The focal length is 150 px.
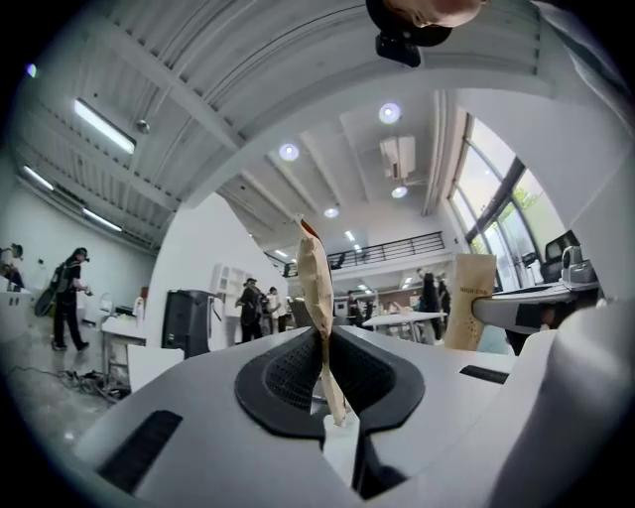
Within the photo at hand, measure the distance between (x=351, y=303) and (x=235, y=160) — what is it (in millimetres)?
4243

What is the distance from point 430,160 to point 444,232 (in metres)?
2.713

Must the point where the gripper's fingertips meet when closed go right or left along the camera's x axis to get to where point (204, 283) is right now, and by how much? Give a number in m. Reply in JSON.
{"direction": "left", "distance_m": 2.257}

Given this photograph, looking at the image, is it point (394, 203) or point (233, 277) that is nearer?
point (233, 277)

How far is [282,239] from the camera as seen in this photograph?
7361 millimetres

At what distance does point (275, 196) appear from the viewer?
6123 mm

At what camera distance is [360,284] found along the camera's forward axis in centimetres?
633.5

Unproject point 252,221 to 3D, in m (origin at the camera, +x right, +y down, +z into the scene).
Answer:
(-3.336, -1.496, 6.873)

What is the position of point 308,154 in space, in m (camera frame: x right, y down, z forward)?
(-0.445, -3.344, 4.581)

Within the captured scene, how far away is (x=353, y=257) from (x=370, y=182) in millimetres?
3188

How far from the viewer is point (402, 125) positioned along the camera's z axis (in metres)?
3.287

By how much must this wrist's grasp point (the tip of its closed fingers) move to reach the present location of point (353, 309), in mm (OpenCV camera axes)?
(901, 1533, 3899)

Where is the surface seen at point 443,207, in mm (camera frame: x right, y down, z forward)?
(4493, -1649, 4552)

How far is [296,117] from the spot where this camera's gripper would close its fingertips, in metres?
1.565

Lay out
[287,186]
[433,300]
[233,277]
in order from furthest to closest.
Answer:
[287,186] → [233,277] → [433,300]

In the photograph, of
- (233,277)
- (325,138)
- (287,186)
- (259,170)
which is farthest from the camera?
(287,186)

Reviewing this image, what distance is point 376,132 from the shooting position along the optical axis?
3694 millimetres

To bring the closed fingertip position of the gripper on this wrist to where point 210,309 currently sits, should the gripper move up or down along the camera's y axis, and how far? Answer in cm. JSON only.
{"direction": "down", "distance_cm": 68.5}

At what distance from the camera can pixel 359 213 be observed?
6.458m

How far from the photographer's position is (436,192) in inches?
173.85

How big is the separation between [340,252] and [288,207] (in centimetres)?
320.6

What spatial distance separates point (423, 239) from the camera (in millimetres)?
5293

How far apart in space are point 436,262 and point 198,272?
698.7cm

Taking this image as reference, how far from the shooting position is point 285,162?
4.818 m

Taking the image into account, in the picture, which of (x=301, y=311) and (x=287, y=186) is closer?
(x=301, y=311)

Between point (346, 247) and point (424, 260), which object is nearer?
point (424, 260)

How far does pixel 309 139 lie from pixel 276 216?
3910 millimetres
